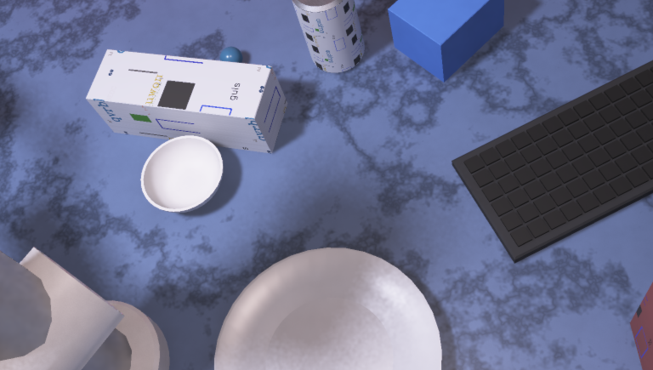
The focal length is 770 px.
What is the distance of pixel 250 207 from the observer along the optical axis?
0.86m

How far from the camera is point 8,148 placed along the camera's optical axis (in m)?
0.96

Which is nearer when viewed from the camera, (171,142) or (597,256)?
(597,256)

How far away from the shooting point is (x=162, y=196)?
87.7 cm

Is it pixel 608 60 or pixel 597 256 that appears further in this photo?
pixel 608 60

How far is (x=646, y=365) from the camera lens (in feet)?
2.26

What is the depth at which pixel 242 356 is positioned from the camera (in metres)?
0.77

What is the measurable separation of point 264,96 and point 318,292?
0.723 ft

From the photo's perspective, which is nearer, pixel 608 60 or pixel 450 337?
pixel 450 337

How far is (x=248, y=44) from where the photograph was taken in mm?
966

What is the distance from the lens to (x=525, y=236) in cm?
76.8

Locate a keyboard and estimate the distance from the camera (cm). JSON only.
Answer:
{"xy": [587, 156], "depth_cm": 79.7}

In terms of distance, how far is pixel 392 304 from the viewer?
768 mm

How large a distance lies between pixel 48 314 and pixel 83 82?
1.440ft

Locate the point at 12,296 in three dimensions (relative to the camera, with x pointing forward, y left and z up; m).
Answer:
(0.586, 0.239, -0.085)

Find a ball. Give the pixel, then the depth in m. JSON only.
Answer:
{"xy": [231, 54], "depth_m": 0.930}

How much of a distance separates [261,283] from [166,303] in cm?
11.3

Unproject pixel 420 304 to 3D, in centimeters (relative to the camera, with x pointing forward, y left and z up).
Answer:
(75.3, -9.2, -11.7)

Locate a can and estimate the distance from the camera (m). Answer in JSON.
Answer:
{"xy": [328, 20], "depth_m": 0.830}

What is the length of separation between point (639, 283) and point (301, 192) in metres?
0.36

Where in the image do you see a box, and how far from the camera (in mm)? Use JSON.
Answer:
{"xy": [446, 20], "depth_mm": 836}
